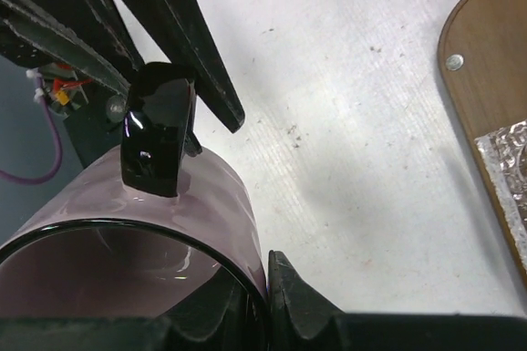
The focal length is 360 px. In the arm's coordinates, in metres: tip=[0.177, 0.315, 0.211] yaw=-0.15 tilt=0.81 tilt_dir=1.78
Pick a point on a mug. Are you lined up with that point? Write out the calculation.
Mug: pixel (111, 205)
Where the gripper would land if lowered straight down: (335, 207)
Gap right in the picture ~ -0.019 m
Gap up in the picture ~ 0.027 m
Picture right, in the arm's axes = (cos(yaw), sin(yaw)) = (cos(-0.15), sin(-0.15)) = (0.989, -0.149)
Picture up, in the arm's axes = (-sin(yaw), cos(yaw)) = (0.149, 0.989)
Move = gap right * picture right + gap up * picture up = -0.019 * (0.989, -0.149) + 0.027 * (0.149, 0.989) = (-0.015, 0.030) m
New position = tip + move = (0.177, 0.315) + (-0.015, 0.030) = (0.162, 0.345) m
Distance to move = sqrt((-0.015)**2 + 0.030**2) = 0.034 m
Lined up (within 0.02 m)? 0.034 >= 0.02, so no
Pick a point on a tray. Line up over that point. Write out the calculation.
Tray: pixel (494, 77)
Where the gripper would land if lowered straight down: (335, 207)
Gap right in the picture ~ 0.121 m
Gap up in the picture ~ 0.105 m
Picture right, in the arm's axes = (cos(yaw), sin(yaw)) = (cos(-0.15), sin(-0.15)) = (0.989, -0.149)
Picture up, in the arm's axes = (-sin(yaw), cos(yaw)) = (0.149, 0.989)
Move = gap right * picture right + gap up * picture up = 0.121 * (0.989, -0.149) + 0.105 * (0.149, 0.989) = (0.135, 0.086) m
New position = tip + move = (0.177, 0.315) + (0.135, 0.086) = (0.312, 0.401) m
Distance to move = sqrt(0.135**2 + 0.086**2) = 0.160 m
Lined up to begin with (within 0.02 m)? 0.160 >= 0.02, so no
